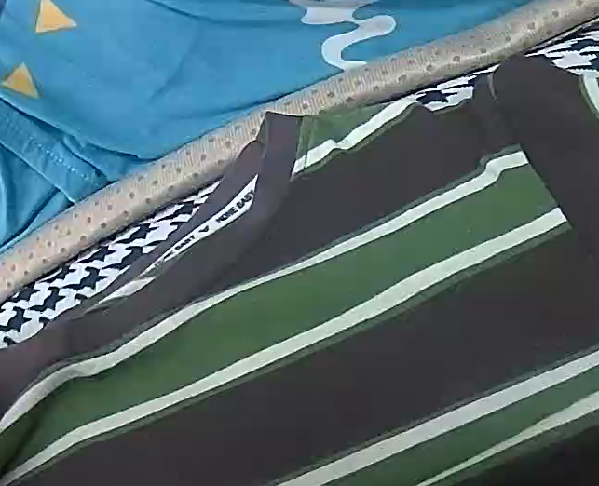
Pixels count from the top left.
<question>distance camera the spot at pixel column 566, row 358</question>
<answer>6.9 inches or so.</answer>
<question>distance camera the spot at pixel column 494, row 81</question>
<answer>10.6 inches or so.</answer>
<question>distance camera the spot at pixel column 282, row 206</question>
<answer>10.9 inches or so.</answer>
